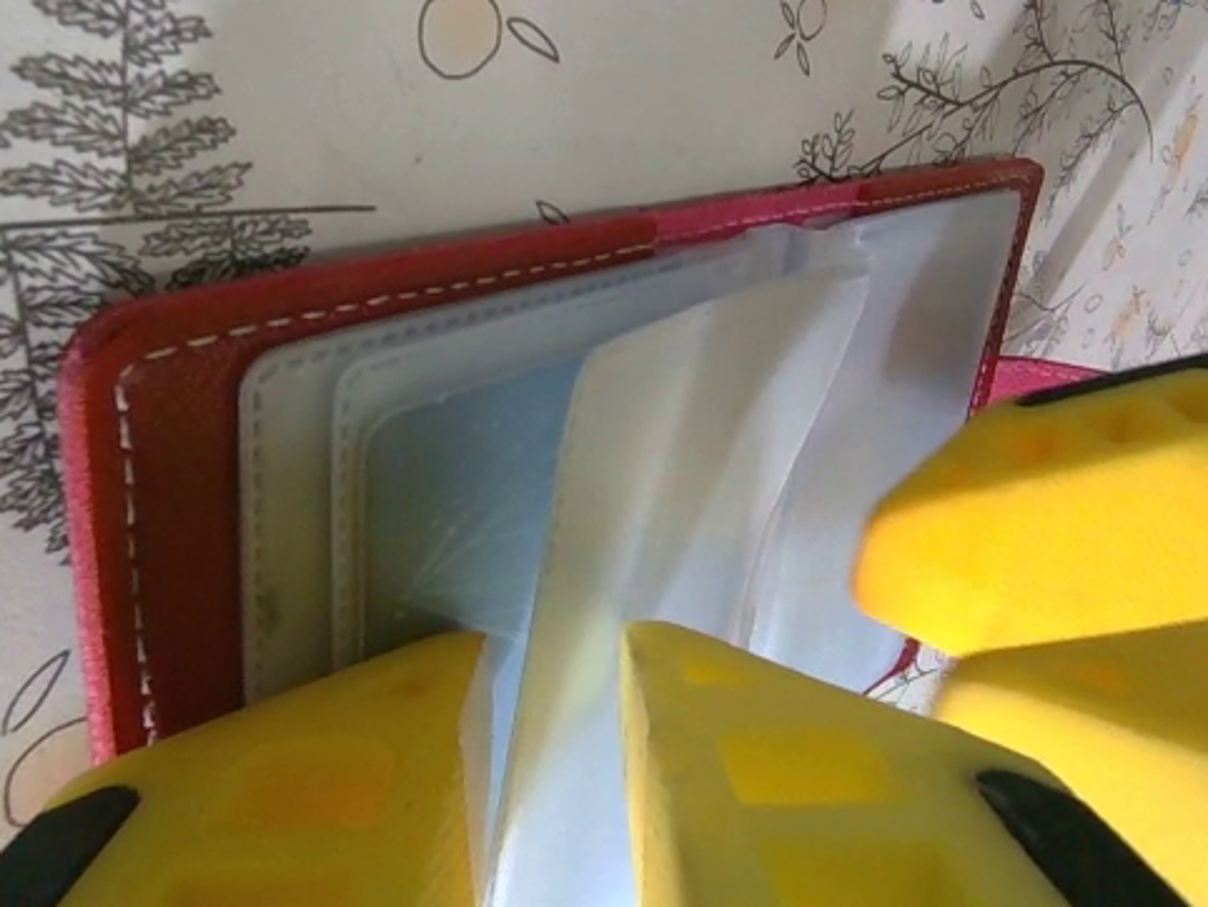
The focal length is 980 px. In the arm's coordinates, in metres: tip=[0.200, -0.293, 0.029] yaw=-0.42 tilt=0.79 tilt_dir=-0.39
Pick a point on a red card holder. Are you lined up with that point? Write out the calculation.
Red card holder: at (141, 467)
Where the gripper would land if lowered straight down: (495, 630)
Error right in the image ≈ -0.030 m
Error up in the image ≈ 0.034 m
Image right, in the arm's axes = (cos(yaw), sin(yaw)) = (cos(-0.42), sin(-0.42)) = (0.913, -0.408)
Image up, in the arm's axes = (-sin(yaw), cos(yaw)) = (0.408, 0.913)
Move = error right × image right + error up × image up = -0.030 × (0.913, -0.408) + 0.034 × (0.408, 0.913) = (-0.014, 0.043) m
New position = tip + move = (0.200, -0.293) + (-0.014, 0.043) = (0.186, -0.250) m
Length of the move = √((-0.014)² + 0.043²) = 0.045 m
Lined up (within 0.02 m)? 0.045 ≥ 0.02, so no
